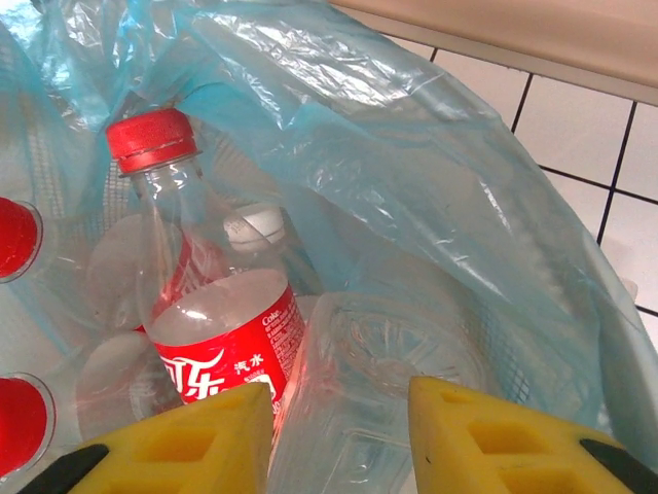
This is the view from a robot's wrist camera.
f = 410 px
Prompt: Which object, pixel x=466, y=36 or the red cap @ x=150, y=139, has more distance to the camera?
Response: pixel x=466, y=36

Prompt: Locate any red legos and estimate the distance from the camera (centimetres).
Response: not in the image

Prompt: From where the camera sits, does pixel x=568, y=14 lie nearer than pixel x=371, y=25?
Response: yes

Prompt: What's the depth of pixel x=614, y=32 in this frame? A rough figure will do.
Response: roughly 38 centimetres

